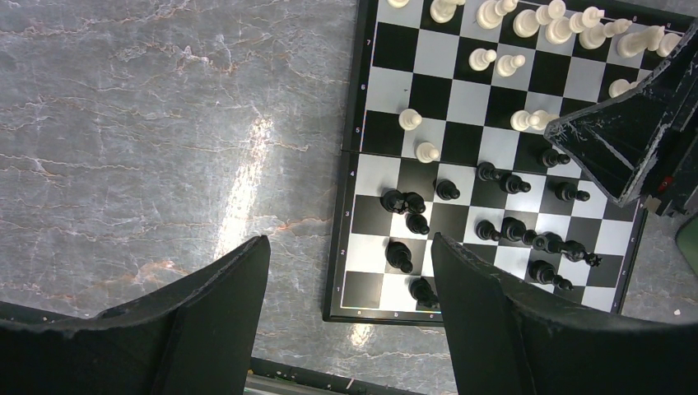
**Question:** From the camera, how far is the surface at (369,291)?
(A) 16 cm
(B) 54 cm
(C) 30 cm
(D) 9 cm
**Answer:** (C) 30 cm

**Question:** Find the depth of the surface at (61,89).
(A) 7 cm
(B) 25 cm
(C) 4 cm
(D) 14 cm
**Answer:** (B) 25 cm

**Question:** Please tell me whether the surface at (456,41) or the surface at (555,354) is farther from the camera.
(A) the surface at (555,354)
(B) the surface at (456,41)
**Answer:** (B) the surface at (456,41)

**Question:** At what distance from the camera does the surface at (511,211) appear?
(A) 30 cm
(B) 51 cm
**Answer:** (A) 30 cm

**Question:** Would the surface at (160,304) be more than 17 cm from the camera in this shot?
(A) Yes
(B) No
**Answer:** (B) No

**Question:** depth from camera for the surface at (378,271)
(A) 14 cm
(B) 29 cm
**Answer:** (B) 29 cm

